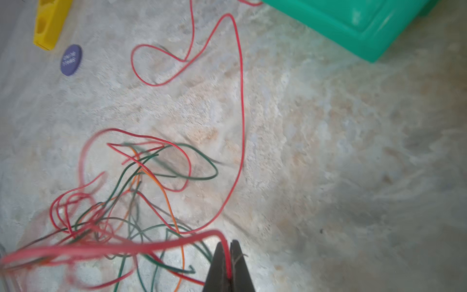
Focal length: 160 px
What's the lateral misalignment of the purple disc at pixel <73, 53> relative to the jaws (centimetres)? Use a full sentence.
Lining my fingers up with the purple disc at pixel <73, 53> takes a sideways move of 25.3 centimetres left.
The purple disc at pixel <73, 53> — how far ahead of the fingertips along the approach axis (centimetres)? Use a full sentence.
The gripper's remaining advance to be level with the purple disc at pixel <73, 53> is 24.5 centimetres.
